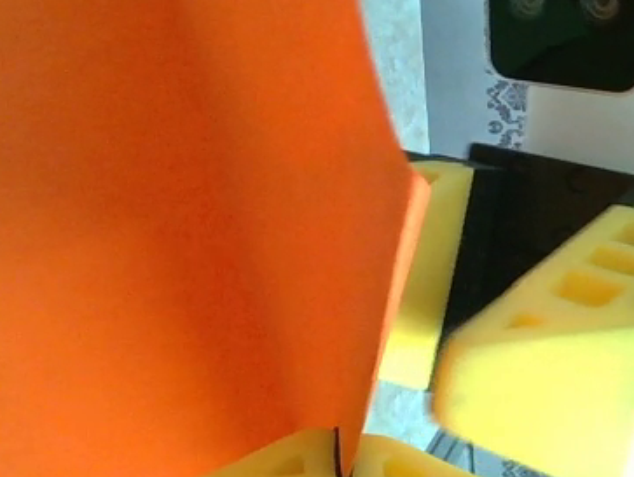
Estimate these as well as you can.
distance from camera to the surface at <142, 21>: 17.2 centimeters
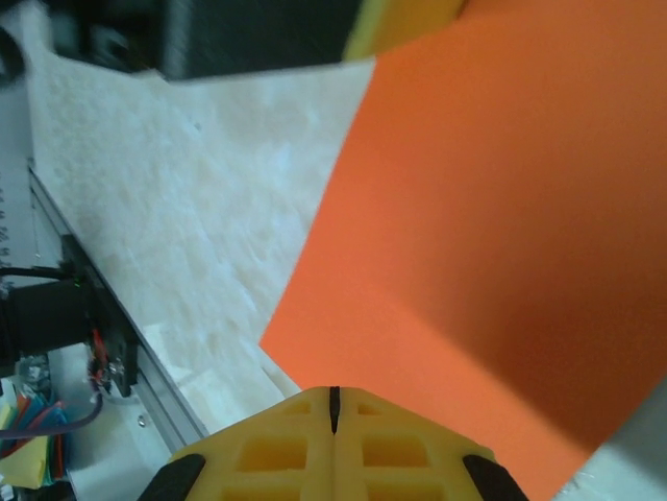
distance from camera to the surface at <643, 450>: 8.5 centimeters
